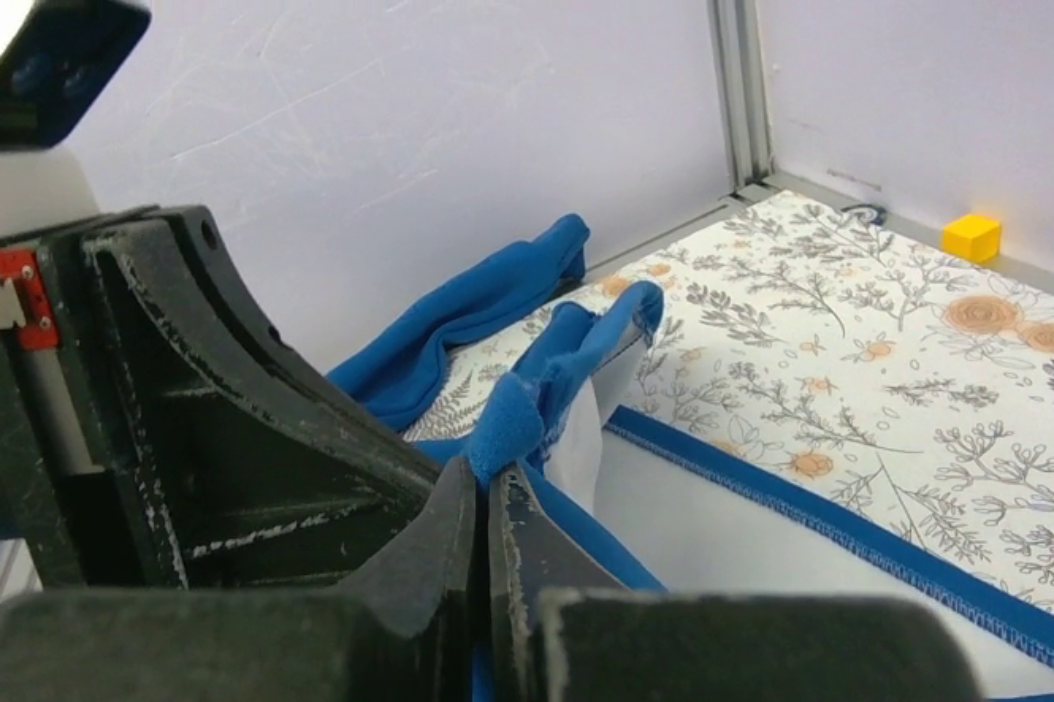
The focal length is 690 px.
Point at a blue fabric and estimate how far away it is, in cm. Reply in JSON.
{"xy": [393, 376], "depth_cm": 55.2}
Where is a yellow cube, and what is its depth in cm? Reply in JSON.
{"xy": [972, 236], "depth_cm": 47.5}
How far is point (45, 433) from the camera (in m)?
0.14
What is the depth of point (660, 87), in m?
0.64
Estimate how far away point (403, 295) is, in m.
0.67
